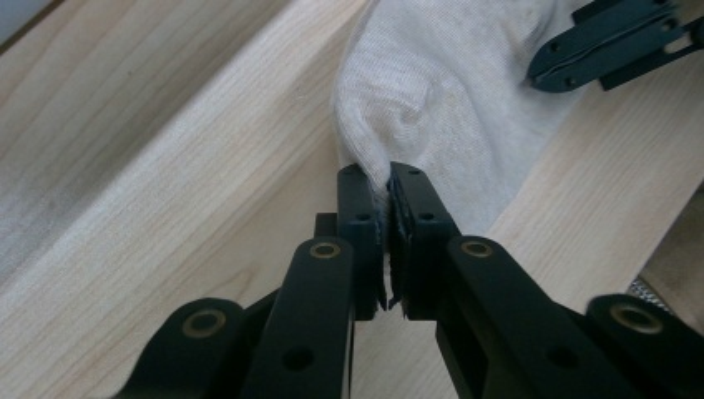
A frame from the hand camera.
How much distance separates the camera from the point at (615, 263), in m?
0.152
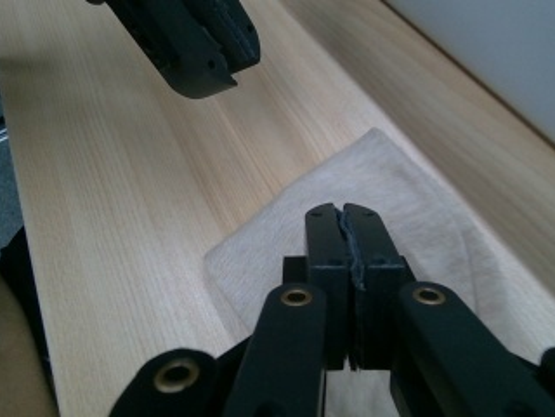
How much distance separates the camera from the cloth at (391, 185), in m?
0.158
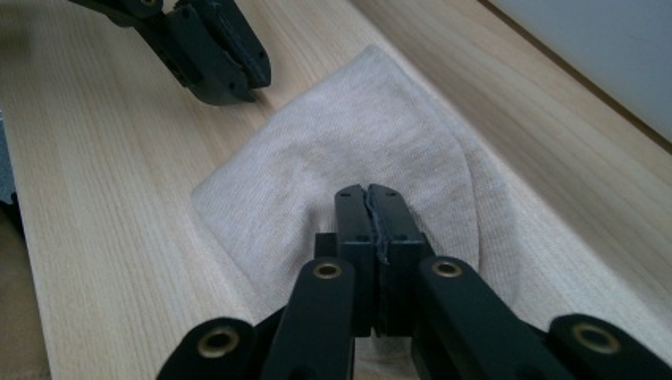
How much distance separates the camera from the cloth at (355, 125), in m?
0.110
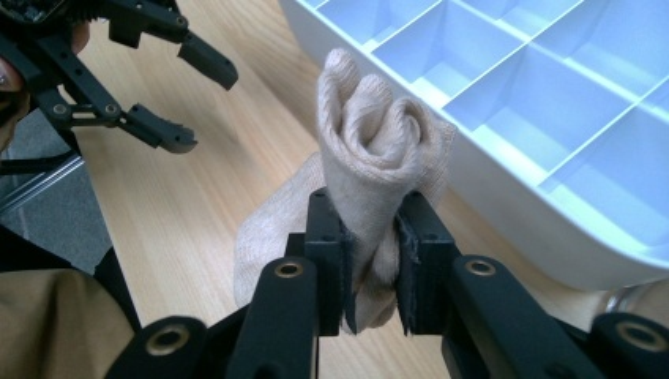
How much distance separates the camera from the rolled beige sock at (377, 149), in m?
0.074
